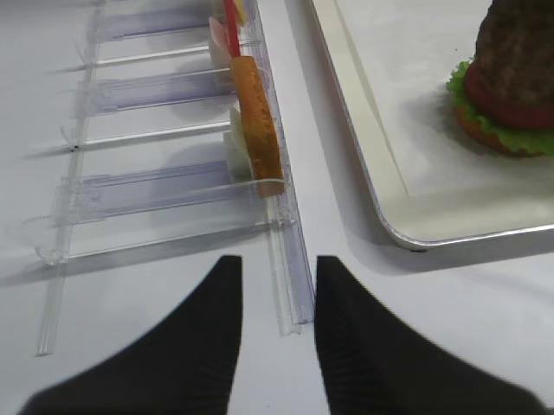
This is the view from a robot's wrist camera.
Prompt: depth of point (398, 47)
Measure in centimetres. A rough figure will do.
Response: 46 centimetres

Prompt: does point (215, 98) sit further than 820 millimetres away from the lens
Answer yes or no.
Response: No

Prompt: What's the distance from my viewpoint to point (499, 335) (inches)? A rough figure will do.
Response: 12 inches

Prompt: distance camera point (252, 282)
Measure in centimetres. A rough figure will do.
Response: 32 centimetres

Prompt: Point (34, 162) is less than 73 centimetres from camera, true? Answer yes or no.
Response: Yes

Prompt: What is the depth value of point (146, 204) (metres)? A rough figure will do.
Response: 0.37 metres

